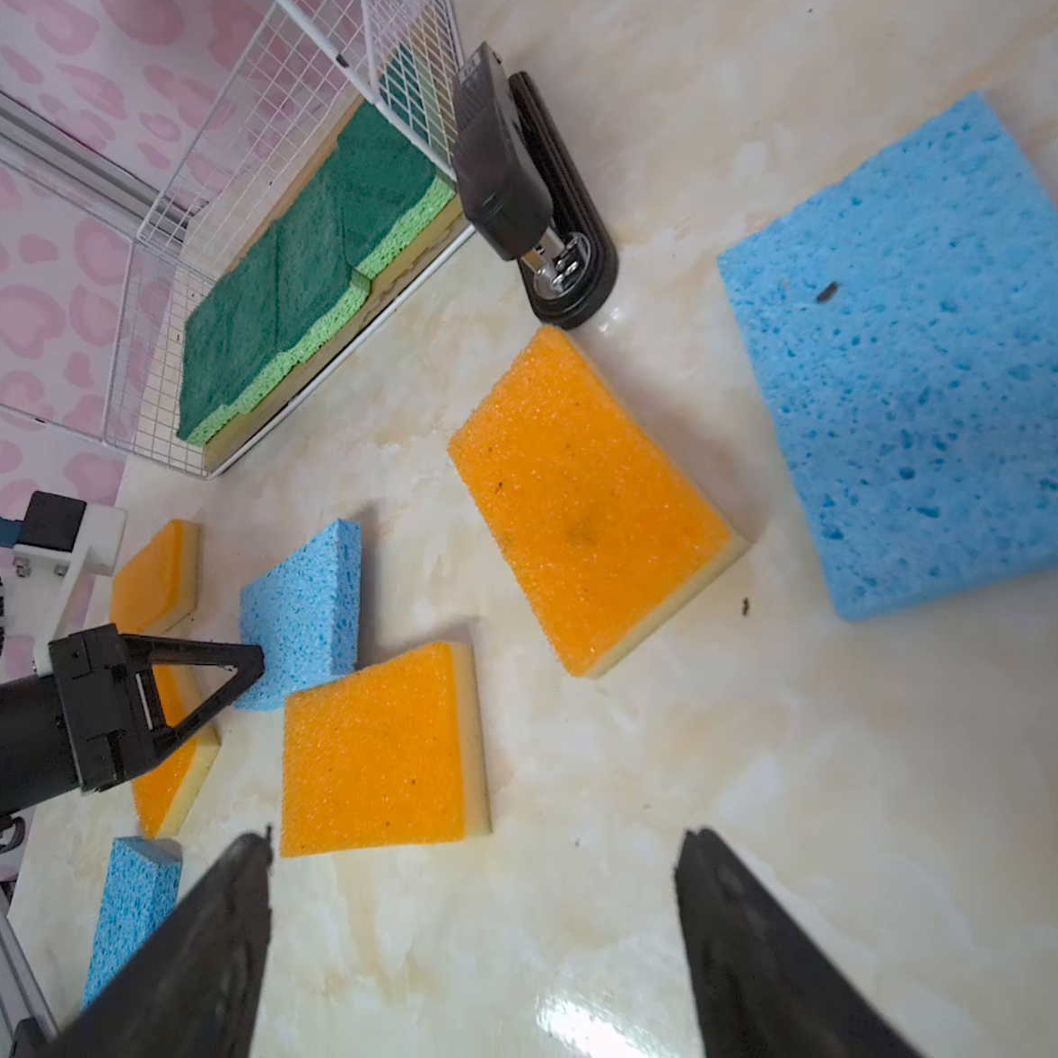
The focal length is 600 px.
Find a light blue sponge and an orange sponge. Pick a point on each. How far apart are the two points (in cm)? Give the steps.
Light blue sponge: at (143, 880), depth ≈ 37.8 cm
Orange sponge: at (615, 539), depth ≈ 20.2 cm
Offset in the image plane ≈ 32.6 cm
Depth offset = 37.8 − 20.2 = 17.6 cm
Total distance = √(offset in the image plane² + depth offset²) = √(32.6² + 17.6²) = 37.0 cm
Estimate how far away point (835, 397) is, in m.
0.172
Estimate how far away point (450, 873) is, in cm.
24.0
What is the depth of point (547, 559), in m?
0.218
